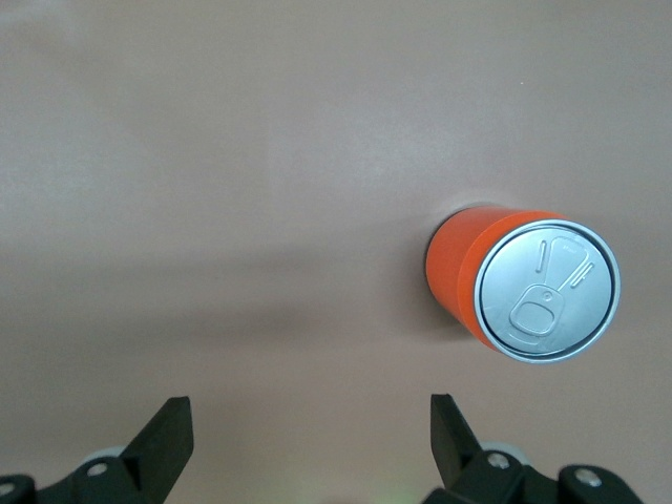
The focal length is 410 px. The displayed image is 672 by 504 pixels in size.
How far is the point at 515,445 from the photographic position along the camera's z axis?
0.70m

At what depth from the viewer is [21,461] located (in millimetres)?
694

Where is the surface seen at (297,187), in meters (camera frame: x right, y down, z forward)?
(-0.063, -0.103, 0.630)

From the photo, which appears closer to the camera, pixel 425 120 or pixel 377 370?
pixel 425 120

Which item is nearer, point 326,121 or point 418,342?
point 326,121

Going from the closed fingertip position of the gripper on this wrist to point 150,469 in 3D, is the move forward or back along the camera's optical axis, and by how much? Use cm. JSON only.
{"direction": "back", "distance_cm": 4.7}

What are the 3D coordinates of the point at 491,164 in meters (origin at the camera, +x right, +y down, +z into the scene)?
(0.237, -0.139, 0.628)

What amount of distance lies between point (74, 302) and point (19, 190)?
7.56 inches

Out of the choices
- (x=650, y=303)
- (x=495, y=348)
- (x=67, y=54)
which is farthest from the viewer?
(x=650, y=303)

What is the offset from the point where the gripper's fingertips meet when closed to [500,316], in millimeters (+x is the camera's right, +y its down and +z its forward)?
(191, 11, 289)

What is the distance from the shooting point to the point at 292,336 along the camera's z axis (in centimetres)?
66.7

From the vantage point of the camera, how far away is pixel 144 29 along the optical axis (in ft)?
1.94

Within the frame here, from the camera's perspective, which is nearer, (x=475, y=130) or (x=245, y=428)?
(x=475, y=130)

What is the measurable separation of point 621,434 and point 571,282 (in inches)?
17.49

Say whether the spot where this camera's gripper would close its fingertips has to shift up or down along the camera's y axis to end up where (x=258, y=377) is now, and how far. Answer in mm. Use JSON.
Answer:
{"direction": "down", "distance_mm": 147}

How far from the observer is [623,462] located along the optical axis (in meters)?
0.71

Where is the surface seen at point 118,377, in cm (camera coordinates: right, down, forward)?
(-36.8, 20.7, 67.4)

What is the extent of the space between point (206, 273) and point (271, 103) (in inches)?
11.16

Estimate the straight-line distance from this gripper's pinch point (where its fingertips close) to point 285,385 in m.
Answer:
0.55

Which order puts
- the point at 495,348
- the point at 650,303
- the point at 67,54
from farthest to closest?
the point at 650,303, the point at 67,54, the point at 495,348

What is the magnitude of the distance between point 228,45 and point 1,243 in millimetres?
473

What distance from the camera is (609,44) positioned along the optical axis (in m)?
0.60

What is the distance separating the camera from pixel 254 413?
687 mm

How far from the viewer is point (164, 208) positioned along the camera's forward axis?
633mm

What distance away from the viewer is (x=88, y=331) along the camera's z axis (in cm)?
66.1

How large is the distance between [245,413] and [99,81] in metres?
0.57
